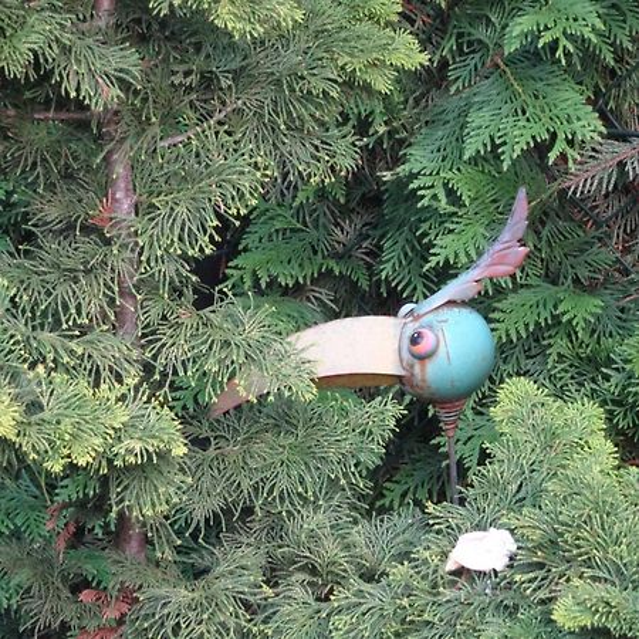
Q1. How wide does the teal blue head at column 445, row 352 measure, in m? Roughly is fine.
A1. The physical width of the teal blue head at column 445, row 352 comes out to 0.1 m.

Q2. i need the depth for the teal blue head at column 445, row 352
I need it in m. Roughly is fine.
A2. Seen from the camera, the teal blue head at column 445, row 352 lies at a depth of 1.7 m.

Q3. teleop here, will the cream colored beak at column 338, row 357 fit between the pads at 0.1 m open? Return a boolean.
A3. true

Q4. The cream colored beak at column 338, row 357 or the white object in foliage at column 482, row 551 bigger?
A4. Out of the cream colored beak at column 338, row 357 and the white object in foliage at column 482, row 551, the one that is bigger in person is the cream colored beak.

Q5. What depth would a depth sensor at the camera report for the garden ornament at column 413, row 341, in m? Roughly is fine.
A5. Relative to the camera, the garden ornament at column 413, row 341 sits at a depth of 1.7 m.

